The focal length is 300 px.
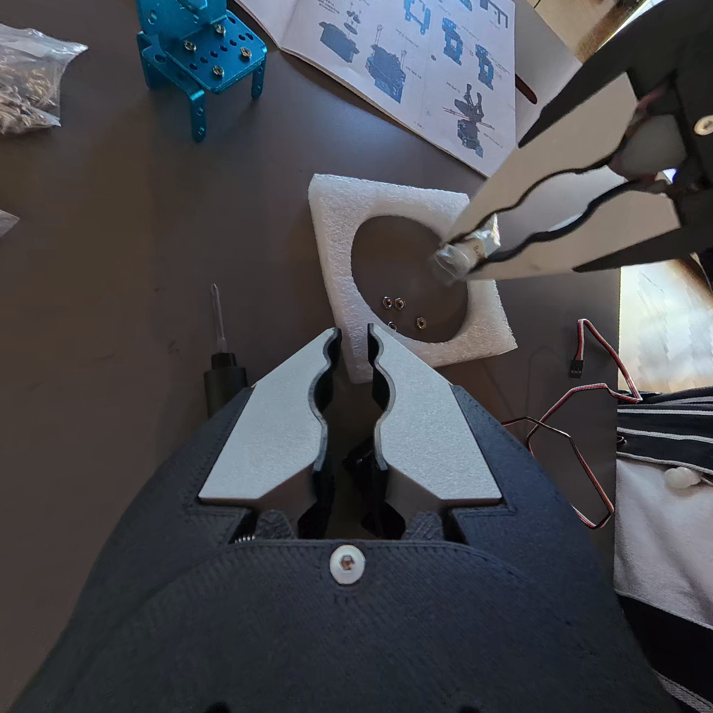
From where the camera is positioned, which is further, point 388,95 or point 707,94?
point 388,95

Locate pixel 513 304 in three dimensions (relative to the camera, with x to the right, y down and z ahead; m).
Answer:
(0.120, -0.040, 0.229)

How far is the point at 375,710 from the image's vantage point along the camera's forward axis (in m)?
0.037

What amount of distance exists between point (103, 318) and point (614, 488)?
1.108ft

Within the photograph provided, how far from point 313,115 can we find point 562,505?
9.21 inches

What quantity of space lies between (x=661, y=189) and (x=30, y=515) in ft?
0.920

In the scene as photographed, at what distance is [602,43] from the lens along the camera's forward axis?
219.7cm

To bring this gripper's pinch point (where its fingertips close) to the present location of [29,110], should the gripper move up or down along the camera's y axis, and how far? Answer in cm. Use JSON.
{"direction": "up", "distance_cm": 8.4}

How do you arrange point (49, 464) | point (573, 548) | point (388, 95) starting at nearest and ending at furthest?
point (573, 548) < point (49, 464) < point (388, 95)

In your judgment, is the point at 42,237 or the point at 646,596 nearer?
the point at 42,237

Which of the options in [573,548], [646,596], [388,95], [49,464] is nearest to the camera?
[573,548]

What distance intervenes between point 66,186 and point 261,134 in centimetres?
9.8

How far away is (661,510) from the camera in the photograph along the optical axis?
19.7 centimetres

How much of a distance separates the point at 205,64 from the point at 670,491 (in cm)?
36.3

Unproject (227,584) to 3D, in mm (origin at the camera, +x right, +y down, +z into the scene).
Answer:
(-21, 36, 48)

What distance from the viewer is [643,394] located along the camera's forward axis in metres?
0.305

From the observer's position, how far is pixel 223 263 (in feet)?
0.477

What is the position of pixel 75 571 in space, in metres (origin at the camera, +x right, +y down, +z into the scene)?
(-0.095, 0.073, 0.101)

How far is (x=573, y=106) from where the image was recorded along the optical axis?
12.9 cm

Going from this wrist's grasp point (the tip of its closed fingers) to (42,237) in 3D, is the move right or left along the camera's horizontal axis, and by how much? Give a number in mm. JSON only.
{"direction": "left", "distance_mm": 123}

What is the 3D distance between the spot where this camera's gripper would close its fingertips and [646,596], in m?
0.239

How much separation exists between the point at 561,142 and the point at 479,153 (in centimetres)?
14.1

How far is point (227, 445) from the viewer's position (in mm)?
76

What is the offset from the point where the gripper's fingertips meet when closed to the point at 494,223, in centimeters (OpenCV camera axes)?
(9.2, -7.4, 4.6)

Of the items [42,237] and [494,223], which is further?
[494,223]

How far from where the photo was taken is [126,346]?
0.399 ft

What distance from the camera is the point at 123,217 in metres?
0.131
